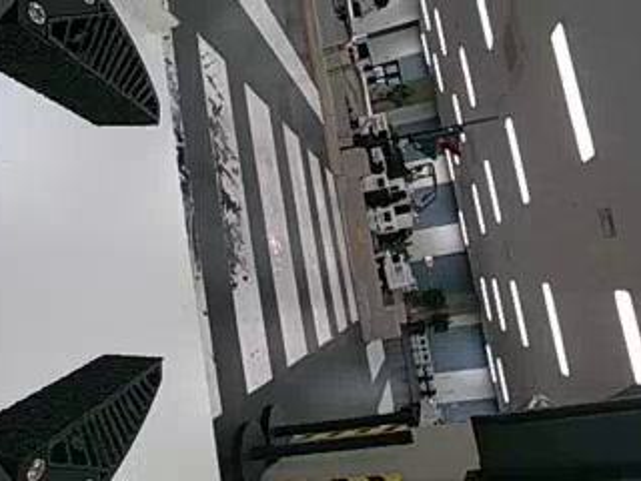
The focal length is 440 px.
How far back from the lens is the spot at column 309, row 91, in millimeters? 6152 millimeters
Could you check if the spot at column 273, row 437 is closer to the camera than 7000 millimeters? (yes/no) yes
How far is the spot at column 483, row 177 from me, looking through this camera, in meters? 9.119 meters
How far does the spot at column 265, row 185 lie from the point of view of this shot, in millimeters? 3500 millimeters
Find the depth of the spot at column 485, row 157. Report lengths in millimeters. 8608 millimeters
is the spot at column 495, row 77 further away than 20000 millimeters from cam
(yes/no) no
